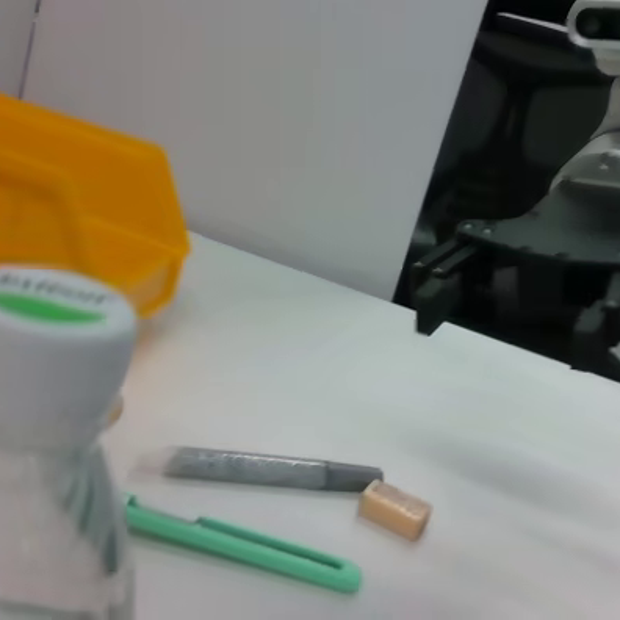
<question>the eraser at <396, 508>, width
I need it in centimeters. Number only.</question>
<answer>1.9</answer>
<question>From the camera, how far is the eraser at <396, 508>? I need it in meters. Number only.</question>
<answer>0.466</answer>
